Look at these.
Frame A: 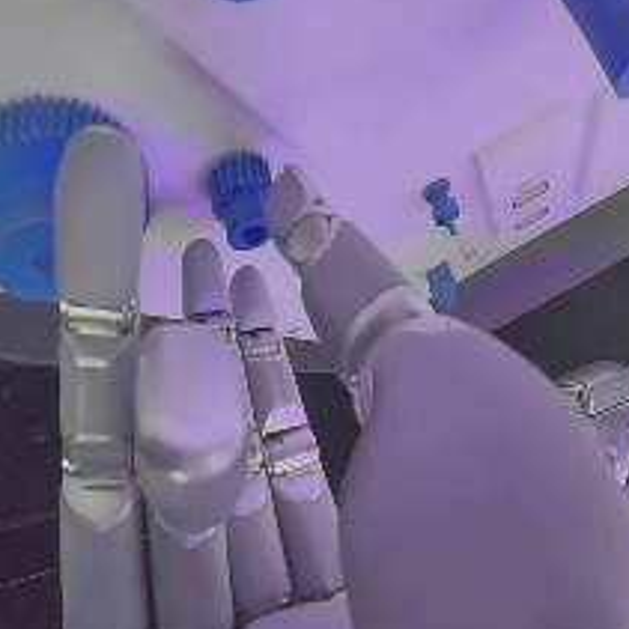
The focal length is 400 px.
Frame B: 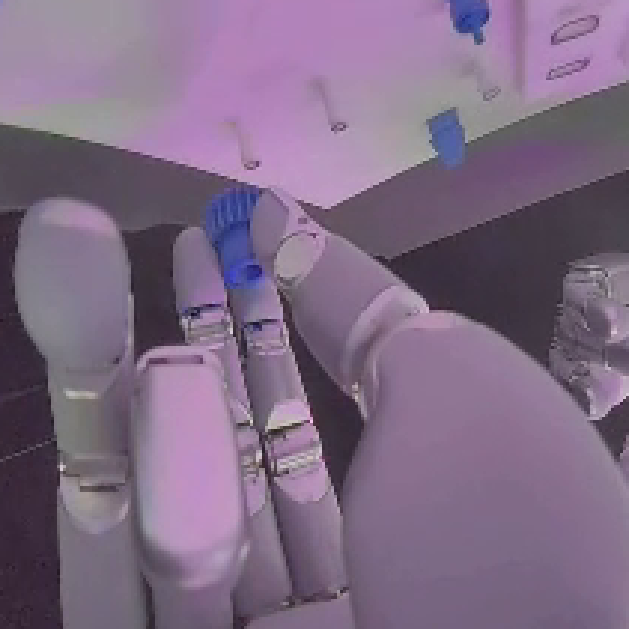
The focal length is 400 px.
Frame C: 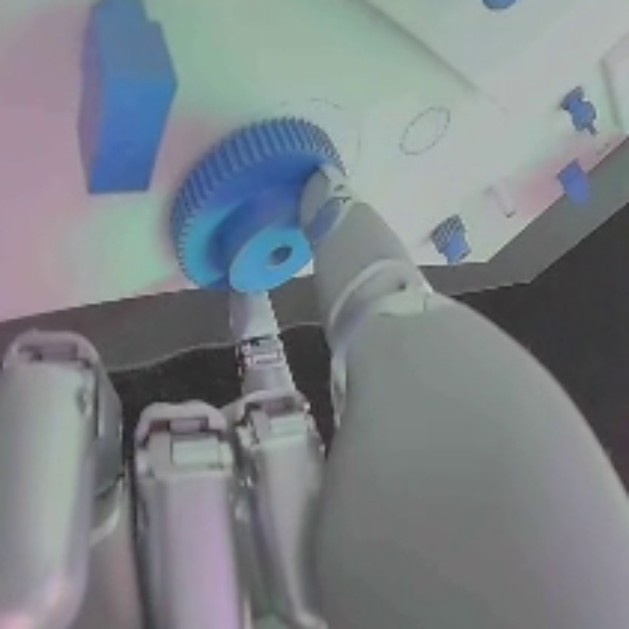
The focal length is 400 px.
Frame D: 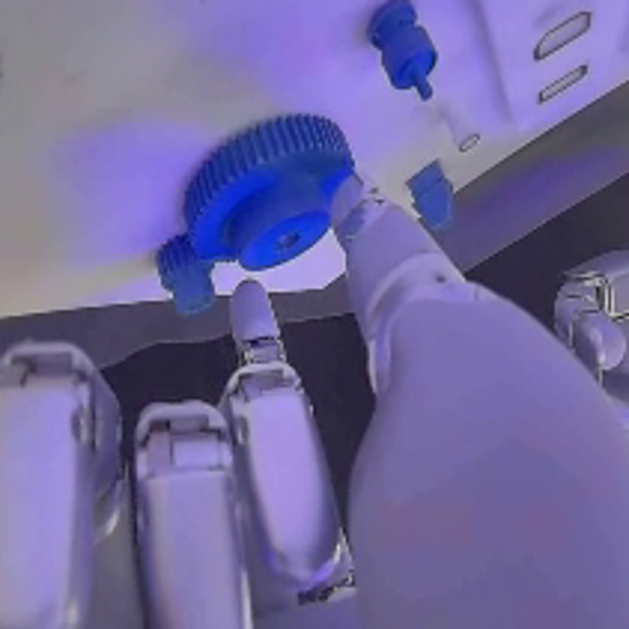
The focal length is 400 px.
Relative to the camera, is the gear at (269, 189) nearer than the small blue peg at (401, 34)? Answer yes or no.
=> no
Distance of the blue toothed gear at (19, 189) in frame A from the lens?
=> 8.7 centimeters
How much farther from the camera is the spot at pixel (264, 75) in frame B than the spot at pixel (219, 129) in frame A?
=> 3.5 centimeters
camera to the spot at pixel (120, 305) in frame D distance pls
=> 18.0 centimeters
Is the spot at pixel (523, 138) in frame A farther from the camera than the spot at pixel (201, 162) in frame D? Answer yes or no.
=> yes
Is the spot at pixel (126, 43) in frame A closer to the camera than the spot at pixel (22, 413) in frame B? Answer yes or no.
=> yes
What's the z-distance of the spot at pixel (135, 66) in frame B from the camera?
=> 12.2 centimeters
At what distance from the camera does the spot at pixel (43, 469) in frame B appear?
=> 53.5 centimeters
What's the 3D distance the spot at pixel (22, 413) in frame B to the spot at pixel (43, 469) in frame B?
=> 7.6 centimeters
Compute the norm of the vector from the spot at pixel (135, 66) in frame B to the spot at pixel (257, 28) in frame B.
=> 4.2 centimeters
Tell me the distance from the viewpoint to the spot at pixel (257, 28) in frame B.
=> 12.6 centimeters
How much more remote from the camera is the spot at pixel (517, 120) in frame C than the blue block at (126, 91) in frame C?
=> 11.7 centimeters
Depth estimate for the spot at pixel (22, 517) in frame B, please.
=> 49.2 centimeters
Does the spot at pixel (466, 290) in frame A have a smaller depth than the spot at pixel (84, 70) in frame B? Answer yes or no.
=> no
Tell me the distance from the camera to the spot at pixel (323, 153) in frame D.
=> 12.1 centimeters
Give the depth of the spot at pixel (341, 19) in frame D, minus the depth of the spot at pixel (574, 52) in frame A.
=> -2.9 centimeters
